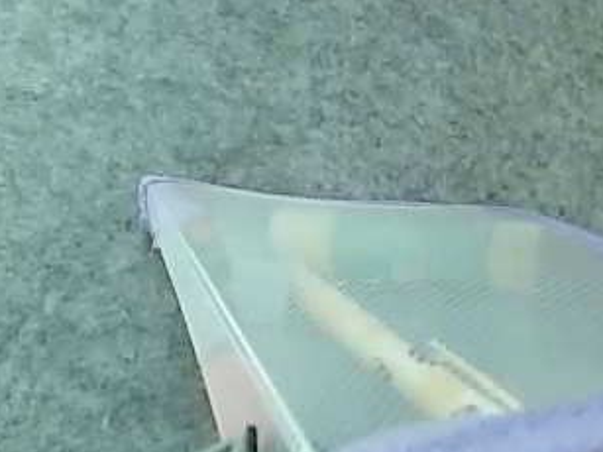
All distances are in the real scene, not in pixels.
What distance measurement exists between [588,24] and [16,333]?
25.7 centimetres

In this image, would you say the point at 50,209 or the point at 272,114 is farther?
the point at 272,114

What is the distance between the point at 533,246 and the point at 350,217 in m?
0.064

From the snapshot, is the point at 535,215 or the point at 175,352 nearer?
the point at 175,352

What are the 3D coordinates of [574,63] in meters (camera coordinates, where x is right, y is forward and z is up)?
(0.111, 0.365, 0.065)

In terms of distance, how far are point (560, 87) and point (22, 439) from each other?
24.2 cm

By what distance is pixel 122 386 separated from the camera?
0.894 ft

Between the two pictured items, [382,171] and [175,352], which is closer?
[175,352]

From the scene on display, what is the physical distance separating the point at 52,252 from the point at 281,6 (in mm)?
126

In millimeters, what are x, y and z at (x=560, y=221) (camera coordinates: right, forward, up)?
(99, 337, 2)

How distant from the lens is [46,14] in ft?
1.016

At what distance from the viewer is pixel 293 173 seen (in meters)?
0.314

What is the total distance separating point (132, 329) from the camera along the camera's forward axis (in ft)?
0.917

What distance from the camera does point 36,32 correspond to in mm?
306

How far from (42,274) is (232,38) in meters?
0.110

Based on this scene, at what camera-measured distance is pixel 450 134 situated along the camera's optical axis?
337 millimetres

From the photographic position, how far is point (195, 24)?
0.324 meters

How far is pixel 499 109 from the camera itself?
34.8 centimetres

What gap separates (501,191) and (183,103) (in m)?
0.122

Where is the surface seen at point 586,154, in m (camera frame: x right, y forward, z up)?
(0.113, 0.351, 0.028)

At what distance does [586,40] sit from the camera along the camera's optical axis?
37.1 cm
